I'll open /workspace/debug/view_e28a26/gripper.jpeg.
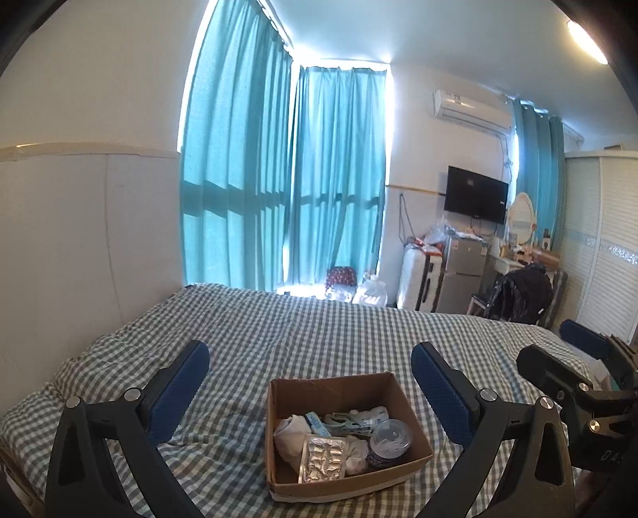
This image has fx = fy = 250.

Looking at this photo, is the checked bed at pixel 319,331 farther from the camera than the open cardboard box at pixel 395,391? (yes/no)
yes
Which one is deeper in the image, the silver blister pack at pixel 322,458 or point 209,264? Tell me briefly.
point 209,264
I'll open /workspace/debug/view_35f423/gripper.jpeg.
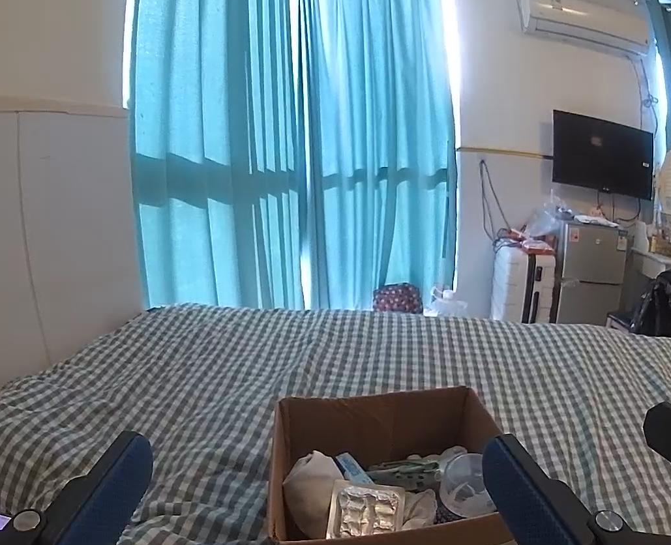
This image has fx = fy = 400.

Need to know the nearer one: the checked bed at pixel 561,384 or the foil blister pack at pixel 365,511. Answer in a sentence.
The foil blister pack is the nearer one.
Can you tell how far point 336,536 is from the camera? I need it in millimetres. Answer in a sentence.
It's 289 mm away.
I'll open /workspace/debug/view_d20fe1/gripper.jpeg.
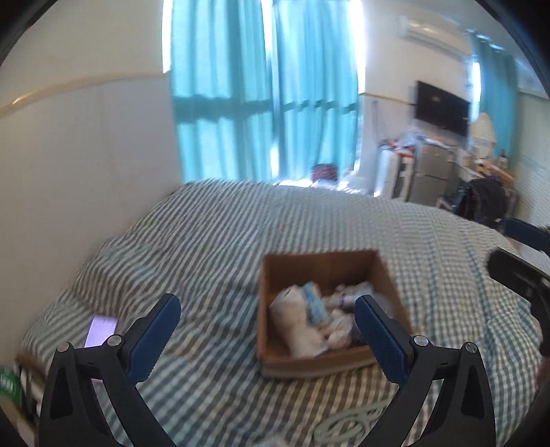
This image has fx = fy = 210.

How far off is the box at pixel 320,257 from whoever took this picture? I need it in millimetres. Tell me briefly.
About 366 mm from the camera.
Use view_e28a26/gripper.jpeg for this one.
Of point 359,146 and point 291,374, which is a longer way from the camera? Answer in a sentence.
I'd go with point 359,146.
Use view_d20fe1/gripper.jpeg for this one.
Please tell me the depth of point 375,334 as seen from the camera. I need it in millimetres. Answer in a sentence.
I'd estimate 80 mm.
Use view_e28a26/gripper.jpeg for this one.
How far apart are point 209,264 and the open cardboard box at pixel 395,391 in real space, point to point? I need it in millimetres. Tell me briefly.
roughly 1058 mm
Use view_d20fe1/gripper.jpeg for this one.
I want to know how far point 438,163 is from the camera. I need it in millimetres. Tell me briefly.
1388 mm.
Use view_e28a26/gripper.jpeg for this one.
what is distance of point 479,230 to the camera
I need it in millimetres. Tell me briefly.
Close to 1977 mm.
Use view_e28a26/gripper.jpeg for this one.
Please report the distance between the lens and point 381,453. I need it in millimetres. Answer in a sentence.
That's 277 mm.
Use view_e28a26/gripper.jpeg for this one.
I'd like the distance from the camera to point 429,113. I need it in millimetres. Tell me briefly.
About 1786 mm.
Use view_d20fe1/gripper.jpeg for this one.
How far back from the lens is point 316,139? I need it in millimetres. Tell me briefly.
Close to 2139 mm.
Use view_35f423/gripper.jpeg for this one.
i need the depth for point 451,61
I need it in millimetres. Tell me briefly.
Roughly 2135 mm from the viewpoint.
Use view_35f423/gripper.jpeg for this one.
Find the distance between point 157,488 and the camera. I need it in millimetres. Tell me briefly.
374 mm or so.
